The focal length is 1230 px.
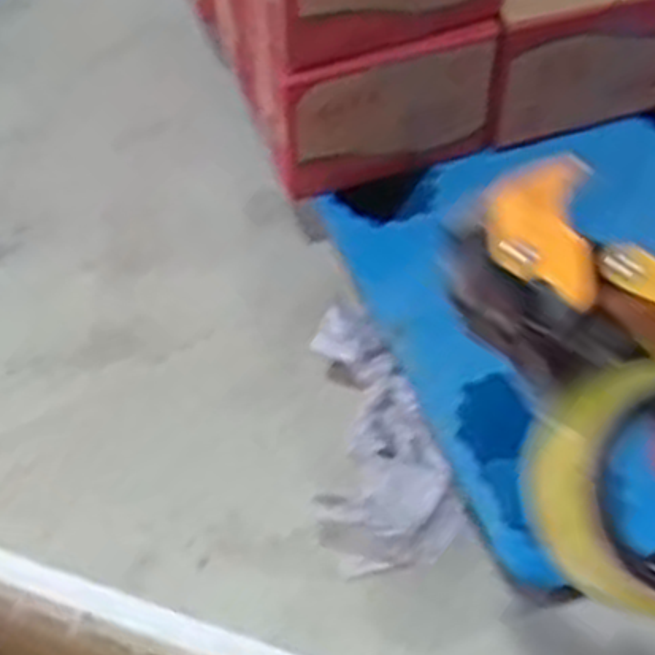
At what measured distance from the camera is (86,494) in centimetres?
140.9

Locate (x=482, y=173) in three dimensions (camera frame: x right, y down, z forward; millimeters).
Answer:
(191, -189, 1514)

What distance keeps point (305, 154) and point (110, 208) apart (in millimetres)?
359

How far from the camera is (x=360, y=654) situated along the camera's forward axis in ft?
4.178

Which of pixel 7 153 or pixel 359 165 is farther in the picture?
pixel 7 153

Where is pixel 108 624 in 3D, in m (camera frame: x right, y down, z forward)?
(-0.130, 0.176, 0.731)

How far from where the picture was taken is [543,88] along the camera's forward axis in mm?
1477

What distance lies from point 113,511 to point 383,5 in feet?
2.094

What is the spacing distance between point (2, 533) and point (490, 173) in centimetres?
71.6

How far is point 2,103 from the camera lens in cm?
188.7

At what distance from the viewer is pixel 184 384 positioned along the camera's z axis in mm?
1493

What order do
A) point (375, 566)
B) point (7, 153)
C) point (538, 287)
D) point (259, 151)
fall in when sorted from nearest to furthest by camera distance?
point (538, 287) → point (375, 566) → point (259, 151) → point (7, 153)

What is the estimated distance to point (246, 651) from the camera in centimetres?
72.1

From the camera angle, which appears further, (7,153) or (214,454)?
(7,153)

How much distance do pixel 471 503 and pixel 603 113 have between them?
543 millimetres

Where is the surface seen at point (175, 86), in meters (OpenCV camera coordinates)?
(-0.256, -0.405, 2.047)

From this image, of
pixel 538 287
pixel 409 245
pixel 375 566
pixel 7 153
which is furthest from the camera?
pixel 7 153

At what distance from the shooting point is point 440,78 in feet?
4.639

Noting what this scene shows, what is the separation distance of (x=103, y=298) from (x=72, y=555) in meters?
0.354

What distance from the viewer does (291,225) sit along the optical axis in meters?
1.595

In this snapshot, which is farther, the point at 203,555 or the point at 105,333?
the point at 105,333

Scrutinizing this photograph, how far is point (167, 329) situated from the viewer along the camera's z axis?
1.529 m

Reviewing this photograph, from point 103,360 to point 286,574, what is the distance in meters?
0.374
